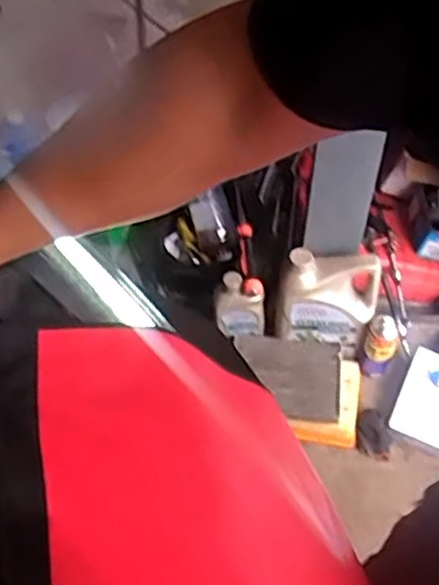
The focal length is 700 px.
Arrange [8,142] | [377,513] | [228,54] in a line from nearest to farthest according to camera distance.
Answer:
[228,54]
[377,513]
[8,142]

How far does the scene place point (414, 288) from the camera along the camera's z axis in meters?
1.58

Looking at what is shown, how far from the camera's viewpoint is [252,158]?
41.8 centimetres

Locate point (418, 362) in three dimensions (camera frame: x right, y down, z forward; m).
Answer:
(0.430, 0.152, 1.489)

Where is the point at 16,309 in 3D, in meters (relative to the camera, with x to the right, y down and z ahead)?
(-0.189, 0.016, 0.658)

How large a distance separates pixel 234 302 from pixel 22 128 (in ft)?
2.18

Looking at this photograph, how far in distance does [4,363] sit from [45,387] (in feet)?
0.17

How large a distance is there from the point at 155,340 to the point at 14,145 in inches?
44.01

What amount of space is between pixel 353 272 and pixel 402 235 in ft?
0.80

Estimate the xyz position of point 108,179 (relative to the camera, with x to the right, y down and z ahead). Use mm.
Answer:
(-70, -72, 444)

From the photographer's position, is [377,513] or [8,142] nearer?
[377,513]

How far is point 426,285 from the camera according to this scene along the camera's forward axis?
158.6 centimetres

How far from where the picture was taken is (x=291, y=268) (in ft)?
4.56

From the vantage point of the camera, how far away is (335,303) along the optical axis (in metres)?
1.42

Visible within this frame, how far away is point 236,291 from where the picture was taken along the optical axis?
1.44 metres

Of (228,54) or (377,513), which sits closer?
(228,54)

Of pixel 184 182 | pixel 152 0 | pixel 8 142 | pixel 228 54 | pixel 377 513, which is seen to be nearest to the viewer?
pixel 228 54

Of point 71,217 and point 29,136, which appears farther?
point 29,136

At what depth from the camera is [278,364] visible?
1.48m

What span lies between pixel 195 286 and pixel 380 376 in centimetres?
46.2

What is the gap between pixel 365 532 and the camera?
1.32 meters

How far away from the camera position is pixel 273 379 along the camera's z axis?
146.6 centimetres

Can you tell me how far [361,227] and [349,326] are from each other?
21.7 cm
